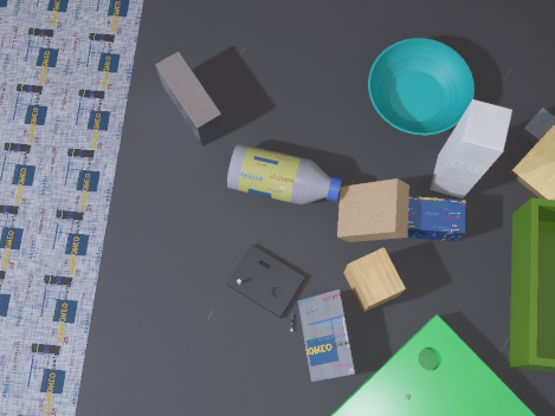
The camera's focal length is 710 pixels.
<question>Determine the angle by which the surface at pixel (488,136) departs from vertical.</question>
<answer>Approx. 90°</answer>
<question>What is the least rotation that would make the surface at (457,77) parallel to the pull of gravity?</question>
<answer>Approx. 39°</answer>
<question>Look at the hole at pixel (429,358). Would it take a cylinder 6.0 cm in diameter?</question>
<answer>No</answer>
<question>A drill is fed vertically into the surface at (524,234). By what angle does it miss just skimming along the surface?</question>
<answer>Approx. 0°</answer>
